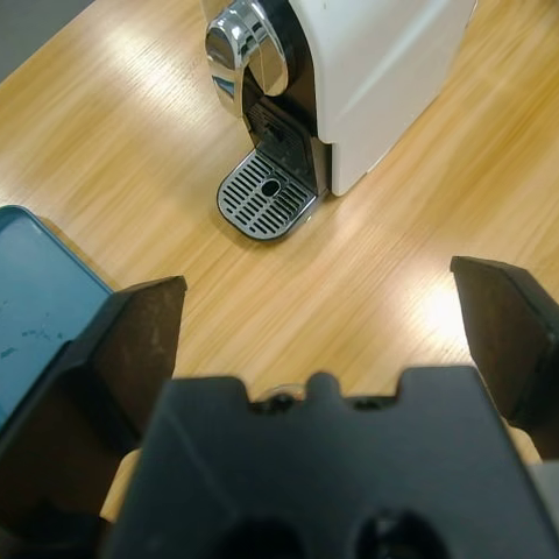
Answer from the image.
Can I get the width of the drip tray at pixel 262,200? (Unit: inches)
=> The drip tray at pixel 262,200 is roughly 3.3 in across.
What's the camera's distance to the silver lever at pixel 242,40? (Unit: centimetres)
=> Relative to the camera, the silver lever at pixel 242,40 sits at a depth of 19.0 cm.
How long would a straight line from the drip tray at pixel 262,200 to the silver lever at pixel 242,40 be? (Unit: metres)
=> The silver lever at pixel 242,40 lies at a distance from the drip tray at pixel 262,200 of about 0.157 m.
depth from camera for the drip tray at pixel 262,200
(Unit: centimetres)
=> From where the picture was taken, the drip tray at pixel 262,200 is about 34.0 cm away.
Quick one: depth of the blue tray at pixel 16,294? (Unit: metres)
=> The camera sees the blue tray at pixel 16,294 at a depth of 0.352 m.
